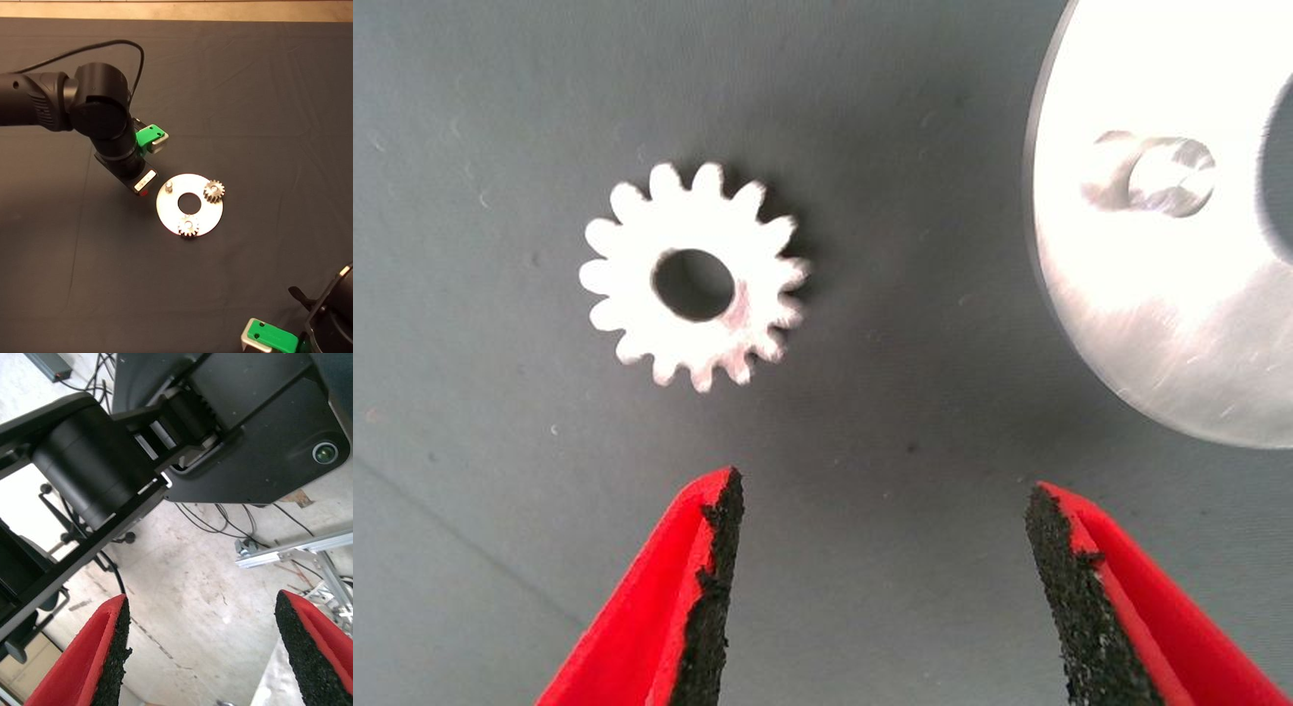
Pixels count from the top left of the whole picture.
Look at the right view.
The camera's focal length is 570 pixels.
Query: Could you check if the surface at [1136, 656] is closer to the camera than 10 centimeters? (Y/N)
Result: Y
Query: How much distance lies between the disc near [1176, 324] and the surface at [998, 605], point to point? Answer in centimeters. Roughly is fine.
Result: Estimated: 9 centimeters.
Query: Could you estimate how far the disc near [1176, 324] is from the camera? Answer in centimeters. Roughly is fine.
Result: 12 centimeters from the camera.
